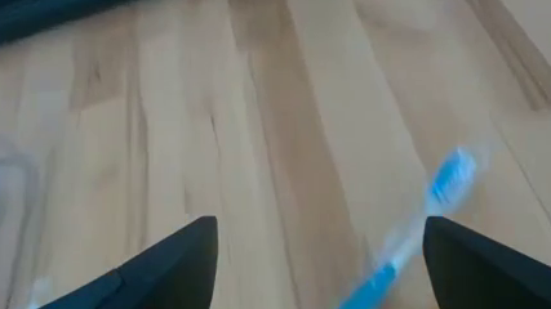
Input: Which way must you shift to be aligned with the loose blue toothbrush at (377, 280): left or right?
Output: For the loose blue toothbrush at (377, 280), it's right.
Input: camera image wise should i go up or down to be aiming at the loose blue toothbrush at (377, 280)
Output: The answer is down.
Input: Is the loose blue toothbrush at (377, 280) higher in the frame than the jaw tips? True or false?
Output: False.
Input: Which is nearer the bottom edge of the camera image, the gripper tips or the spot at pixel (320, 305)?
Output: The spot at pixel (320, 305) is closer to the bottom edge than the gripper tips.
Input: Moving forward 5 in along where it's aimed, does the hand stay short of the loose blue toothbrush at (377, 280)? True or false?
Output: False.
